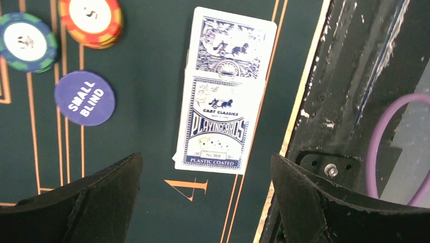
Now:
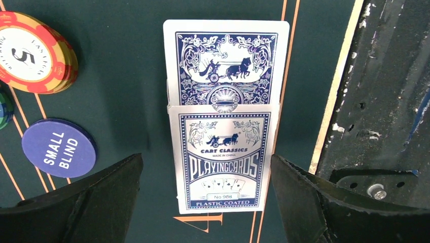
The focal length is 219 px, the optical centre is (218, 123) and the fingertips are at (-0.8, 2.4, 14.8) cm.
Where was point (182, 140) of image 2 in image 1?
[191, 98]
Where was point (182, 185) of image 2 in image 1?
[182, 139]
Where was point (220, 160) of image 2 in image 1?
[216, 120]
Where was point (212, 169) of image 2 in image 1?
[209, 128]
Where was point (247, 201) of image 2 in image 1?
[231, 163]
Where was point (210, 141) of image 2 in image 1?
[212, 102]
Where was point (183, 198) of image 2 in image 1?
[181, 152]
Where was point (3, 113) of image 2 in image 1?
[53, 56]
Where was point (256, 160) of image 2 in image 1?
[243, 124]
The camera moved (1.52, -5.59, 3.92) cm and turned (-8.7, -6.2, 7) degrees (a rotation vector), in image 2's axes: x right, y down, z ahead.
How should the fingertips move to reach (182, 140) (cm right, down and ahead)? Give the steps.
Same point in image 1: (191, 98)
Lens distortion: small
With the camera's turn undone = (191, 98) rotated by (8.7, 6.2, -7) degrees = (209, 66)
Parallax in y = 66 − 140 = -74 px
Pixels from centre = 66 − 123 = -57 px
Depth = (focal length × move down − pixels from centre × move ahead) / parallax = (219 × (-5.59) − (-57) × 3.92) / (-74) = (-1224.21 − (-223.44)) / (-74) = -1000.77 / (-74) = 13.5 cm
Right of the camera = (x − centre x) × depth / focal length = (182 − 218) × 13.5 / 219 = -2.2 cm
Down from the camera = (y − centre y) × depth / focal length = (140 − 123) × 13.5 / 219 = 1.0 cm
From the fingertips = (right, down, depth) − fingertips = (-2.2, 1.0, 13.5) − (-0.8, 2.4, 14.8) = (-1.4, -1.4, -1.3) cm
Between the fingers? no
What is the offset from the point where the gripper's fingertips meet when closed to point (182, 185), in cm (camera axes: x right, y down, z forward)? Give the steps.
Same point in image 1: (182, 139)
Lens distortion: small
With the camera's turn undone = (182, 139) rotated by (8.7, 6.2, -7) degrees = (206, 109)
Parallax in y = 109 − 185 = -76 px
Pixels from centre = 109 − 123 = -14 px
Depth = (focal length × move down − pixels from centre × move ahead) / parallax = (219 × (-5.59) − (-14) × 3.92) / (-76) = (-1224.21 − (-54.88)) / (-76) = -1169.33 / (-76) = 15.4 cm
Right of the camera = (x − centre x) × depth / focal length = (182 − 218) × 15.4 / 219 = -2.5 cm
Down from the camera = (y − centre y) × depth / focal length = (185 − 123) × 15.4 / 219 = 4.4 cm
From the fingertips = (right, down, depth) − fingertips = (-2.5, 4.4, 15.4) − (-0.8, 2.4, 14.8) = (-1.7, 2.0, 0.6) cm
Between the fingers? maybe
